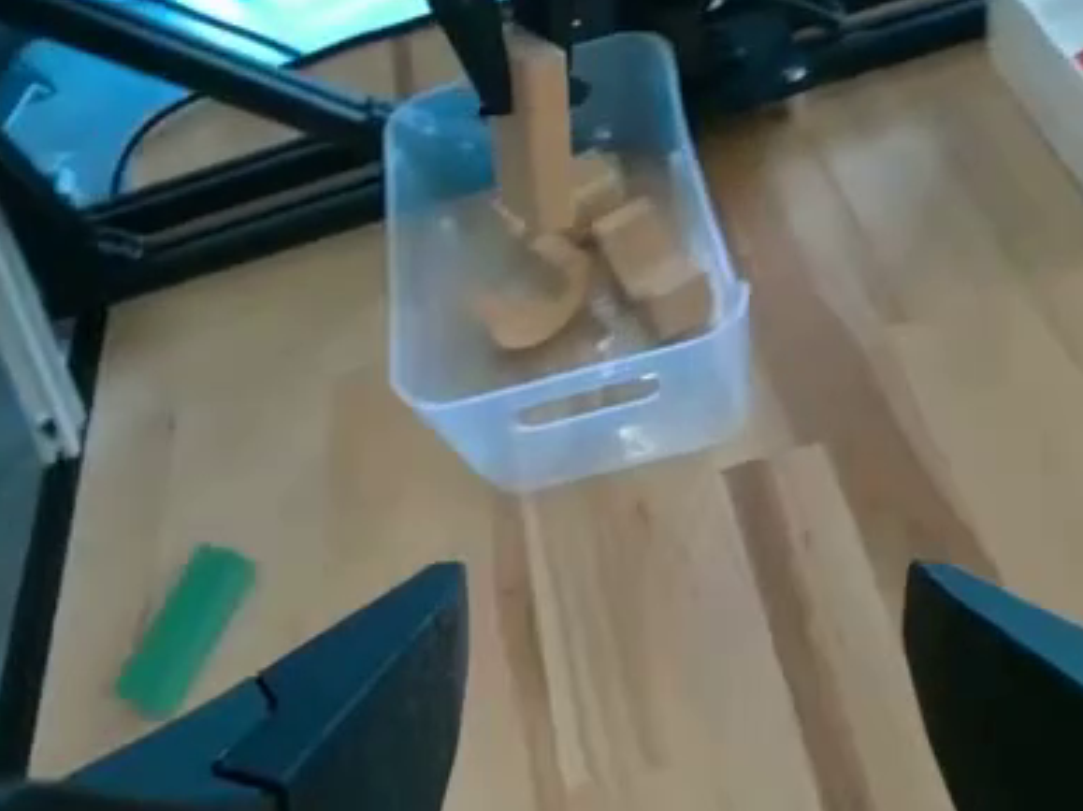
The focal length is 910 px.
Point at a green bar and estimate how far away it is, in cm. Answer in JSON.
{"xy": [214, 582], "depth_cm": 39.9}
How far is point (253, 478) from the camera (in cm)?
44.1
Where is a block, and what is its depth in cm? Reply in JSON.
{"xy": [531, 136], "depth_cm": 28.7}
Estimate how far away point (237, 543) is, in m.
0.422
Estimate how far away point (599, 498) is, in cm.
39.4
